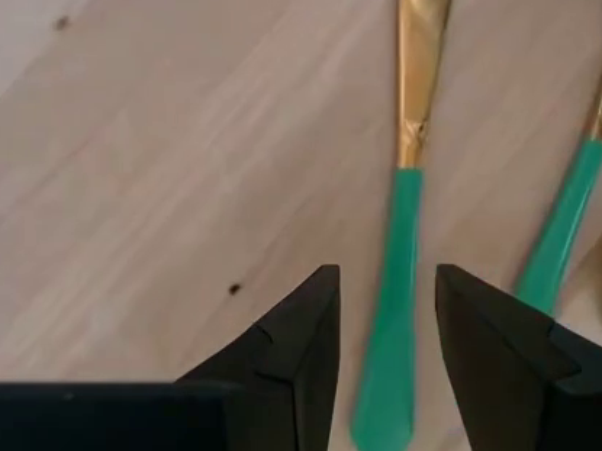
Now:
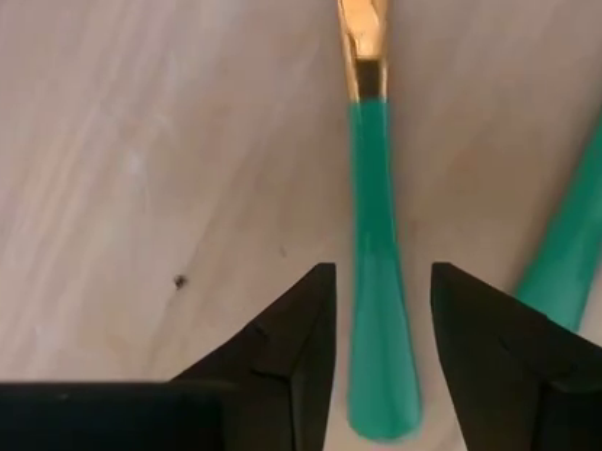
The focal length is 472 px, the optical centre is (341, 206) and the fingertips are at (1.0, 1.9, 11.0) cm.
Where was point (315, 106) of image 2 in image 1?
[369, 168]
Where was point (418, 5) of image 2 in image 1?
[445, 120]
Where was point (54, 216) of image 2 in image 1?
[146, 216]
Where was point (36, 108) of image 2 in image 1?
[162, 131]
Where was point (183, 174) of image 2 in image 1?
[262, 200]
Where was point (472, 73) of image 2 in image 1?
[472, 171]
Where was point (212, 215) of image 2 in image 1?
[276, 236]
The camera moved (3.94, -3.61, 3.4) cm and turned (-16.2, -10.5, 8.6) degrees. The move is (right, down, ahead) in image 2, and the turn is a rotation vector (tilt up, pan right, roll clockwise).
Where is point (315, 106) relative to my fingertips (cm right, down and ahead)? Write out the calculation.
Same point in image 1: (369, 168)
Lens distortion: small
Corrected for the turn = (369, 168) rotated by (16.2, 10.5, -8.6) degrees = (446, 12)
Disparity in x = 446 − 315 = 131 px
Pixels from centre = 446 − 341 = 105 px
Depth = (focal length × move right − pixels from centre × move ahead) / disparity = (472 × 3.94 − 105 × 3.4) / 131 = (1859.68 − 357) / 131 = 1502.68 / 131 = 11.5 cm
Right of the camera = (x − centre x) × depth / focal length = (315 − 341) × 11.5 / 472 = -0.6 cm
Down from the camera = (y − centre y) × depth / focal length = (106 − 206) × 11.5 / 472 = -2.4 cm
From the fingertips = (right, down, depth) − fingertips = (-0.6, -2.4, 11.5) − (1.0, 1.9, 11.0) = (-1.6, -4.3, 0.5) cm
Would closing now pinch that exact spot? no
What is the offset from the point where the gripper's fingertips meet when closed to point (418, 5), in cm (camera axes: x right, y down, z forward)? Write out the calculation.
Same point in image 1: (445, 120)
Lens distortion: small
Corrected for the turn = (445, 120) rotated by (16.2, 10.5, -8.6) degrees = (530, -65)
Disparity in x = 530 − 418 = 112 px
Pixels from centre = 530 − 341 = 189 px
Depth = (focal length × move right − pixels from centre × move ahead) / disparity = (472 × 3.94 − 189 × 3.4) / 112 = (1859.68 − 642.6) / 112 = 1217.08 / 112 = 10.9 cm
Right of the camera = (x − centre x) × depth / focal length = (418 − 341) × 10.9 / 472 = 1.8 cm
Down from the camera = (y − centre y) × depth / focal length = (5 − 206) × 10.9 / 472 = -4.6 cm
From the fingertips = (right, down, depth) − fingertips = (1.8, -4.6, 10.9) − (1.0, 1.9, 11.0) = (0.8, -6.5, -0.1) cm
Would closing now pinch that exact spot? no
